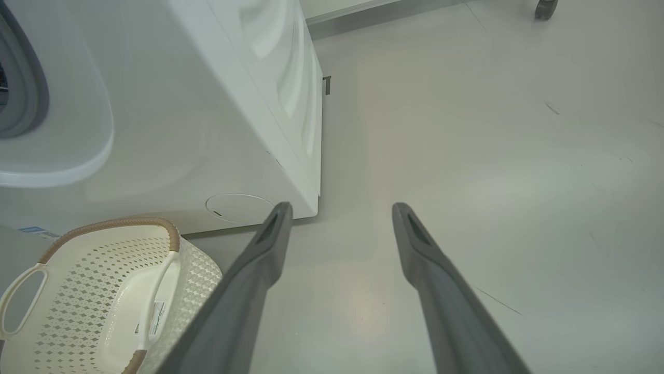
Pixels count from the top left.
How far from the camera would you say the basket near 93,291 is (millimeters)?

472 millimeters

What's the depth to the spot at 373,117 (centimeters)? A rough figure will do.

61 centimeters

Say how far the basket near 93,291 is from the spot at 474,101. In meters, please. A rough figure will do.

0.87 meters

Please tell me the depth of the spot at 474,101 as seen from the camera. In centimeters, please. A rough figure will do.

55 centimeters

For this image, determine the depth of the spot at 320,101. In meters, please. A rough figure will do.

0.65 meters

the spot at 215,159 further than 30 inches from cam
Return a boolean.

false

